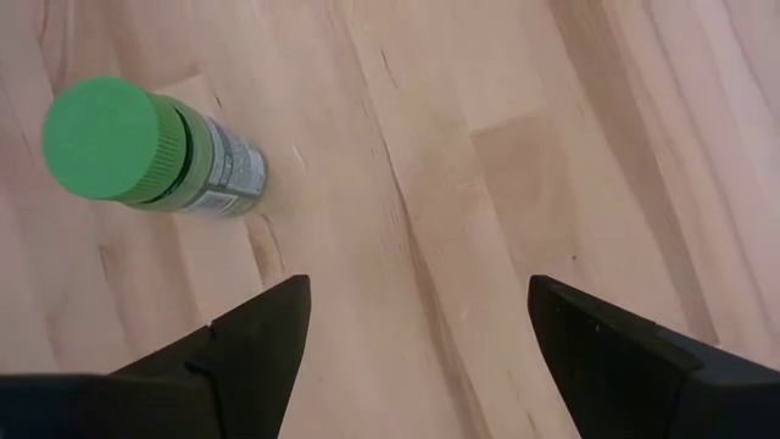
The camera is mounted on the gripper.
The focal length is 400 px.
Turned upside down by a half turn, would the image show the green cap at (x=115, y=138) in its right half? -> Yes
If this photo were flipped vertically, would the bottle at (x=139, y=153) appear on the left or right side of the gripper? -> Left
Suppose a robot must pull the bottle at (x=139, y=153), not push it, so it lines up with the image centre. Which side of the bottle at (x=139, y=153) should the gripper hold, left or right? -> Right
